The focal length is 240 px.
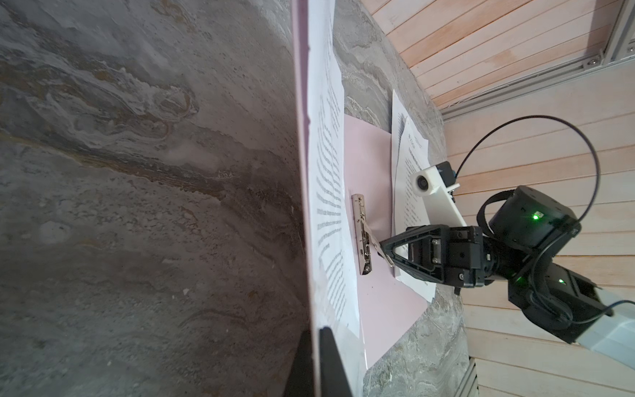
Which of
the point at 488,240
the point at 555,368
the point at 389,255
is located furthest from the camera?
the point at 555,368

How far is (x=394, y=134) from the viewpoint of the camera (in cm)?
45.8

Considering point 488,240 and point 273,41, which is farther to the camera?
point 488,240

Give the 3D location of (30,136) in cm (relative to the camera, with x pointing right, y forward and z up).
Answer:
(-13.6, 11.5, 2.7)

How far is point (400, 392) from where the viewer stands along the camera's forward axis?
352mm

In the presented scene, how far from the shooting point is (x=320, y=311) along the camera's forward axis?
0.085m

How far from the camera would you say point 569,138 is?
2.164 feet

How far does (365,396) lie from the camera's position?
0.941 feet

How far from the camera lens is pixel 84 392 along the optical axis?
116mm

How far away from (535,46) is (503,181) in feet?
1.084

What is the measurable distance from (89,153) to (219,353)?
0.454 ft

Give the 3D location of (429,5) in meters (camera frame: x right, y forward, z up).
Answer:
(0.219, 0.486, 0.353)

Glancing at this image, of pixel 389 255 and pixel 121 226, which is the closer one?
pixel 121 226

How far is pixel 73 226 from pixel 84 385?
7.3 cm

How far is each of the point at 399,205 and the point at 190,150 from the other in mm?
353

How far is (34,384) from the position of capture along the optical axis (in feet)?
0.343

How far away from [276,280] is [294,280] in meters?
0.021

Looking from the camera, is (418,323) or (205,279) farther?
(418,323)

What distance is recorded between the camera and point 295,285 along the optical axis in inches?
8.93

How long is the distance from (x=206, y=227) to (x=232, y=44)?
14.7cm

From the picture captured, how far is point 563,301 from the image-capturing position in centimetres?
29.5

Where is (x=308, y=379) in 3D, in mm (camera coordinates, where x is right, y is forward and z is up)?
(-3, 68, -48)

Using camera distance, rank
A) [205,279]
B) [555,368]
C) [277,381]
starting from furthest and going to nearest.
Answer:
[555,368]
[277,381]
[205,279]
